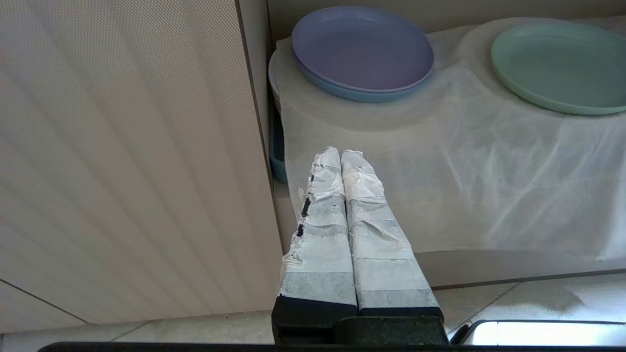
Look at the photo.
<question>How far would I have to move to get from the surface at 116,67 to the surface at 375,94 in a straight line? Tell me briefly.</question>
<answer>That's roughly 27 centimetres.</answer>
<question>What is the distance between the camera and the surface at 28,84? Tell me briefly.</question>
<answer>That's 25 centimetres.</answer>
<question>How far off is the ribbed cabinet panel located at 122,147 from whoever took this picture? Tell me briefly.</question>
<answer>Estimated at 31 centimetres.</answer>
